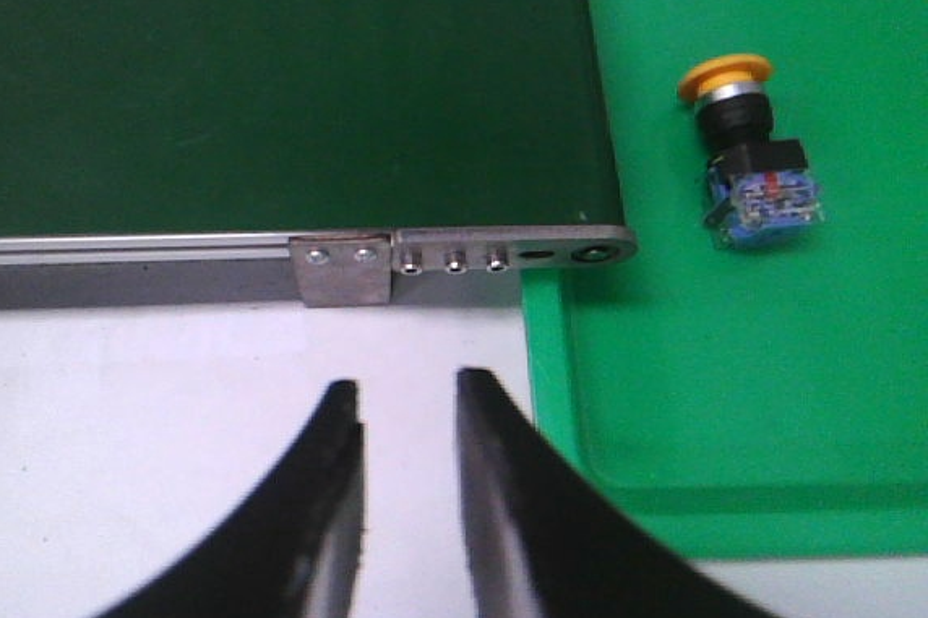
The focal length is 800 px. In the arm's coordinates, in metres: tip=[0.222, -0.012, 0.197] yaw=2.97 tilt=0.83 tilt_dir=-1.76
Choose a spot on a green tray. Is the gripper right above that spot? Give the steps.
Green tray: pixel (738, 394)
Going straight down, the gripper lands at: (415, 549)
Gap right in the image ≈ 0.124 m
Gap up in the image ≈ 0.053 m
Image right, in the arm's axes = (cos(yaw), sin(yaw)) = (cos(2.97), sin(2.97)) = (-0.985, 0.171)
Image up, in the arm's axes = (-sin(yaw), cos(yaw)) = (-0.171, -0.985)
Move = gap right · image right + gap up · image up = 0.124 · (-0.985, 0.171) + 0.053 · (-0.171, -0.985) = (-0.131, -0.031) m
New position = tip + move = (0.222, -0.012) + (-0.131, -0.031) = (0.091, -0.043) m
Length of the move = √((-0.131)² + (-0.031)²) = 0.135 m
Lined up (within 0.02 m)? 0.135 ≥ 0.02, so no
